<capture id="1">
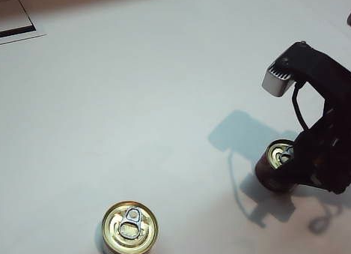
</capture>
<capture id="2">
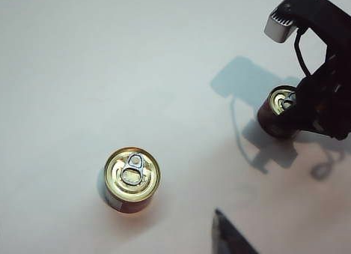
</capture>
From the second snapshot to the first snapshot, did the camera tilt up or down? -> up
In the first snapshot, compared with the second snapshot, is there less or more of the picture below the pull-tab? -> less
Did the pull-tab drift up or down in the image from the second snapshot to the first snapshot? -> down
